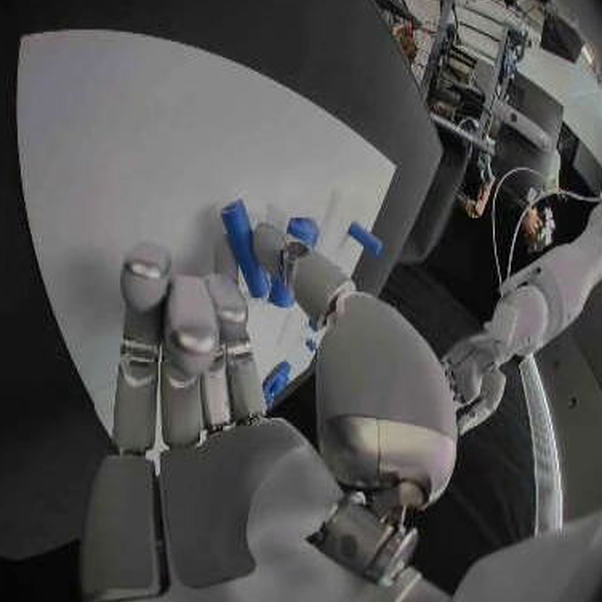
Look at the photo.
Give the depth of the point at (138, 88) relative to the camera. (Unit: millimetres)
57 mm
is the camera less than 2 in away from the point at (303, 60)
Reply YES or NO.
NO
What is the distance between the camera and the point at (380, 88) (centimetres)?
17.9 cm
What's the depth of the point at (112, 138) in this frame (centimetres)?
5.9 cm
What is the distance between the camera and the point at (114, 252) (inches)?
3.3 in
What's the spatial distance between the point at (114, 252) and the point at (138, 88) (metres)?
0.067 m
